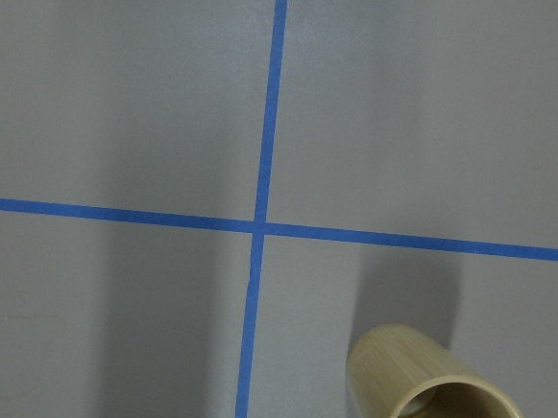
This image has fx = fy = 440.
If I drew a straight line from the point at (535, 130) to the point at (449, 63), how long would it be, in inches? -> They're about 3.6 inches apart.
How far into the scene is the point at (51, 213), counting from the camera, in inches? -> The depth is 14.6 inches.
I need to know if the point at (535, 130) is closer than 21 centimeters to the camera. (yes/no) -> no
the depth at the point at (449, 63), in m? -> It's roughly 0.374 meters from the lens.
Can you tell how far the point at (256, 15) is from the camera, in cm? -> I'd say 37.3 centimeters.
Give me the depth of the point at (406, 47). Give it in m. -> About 0.374 meters.
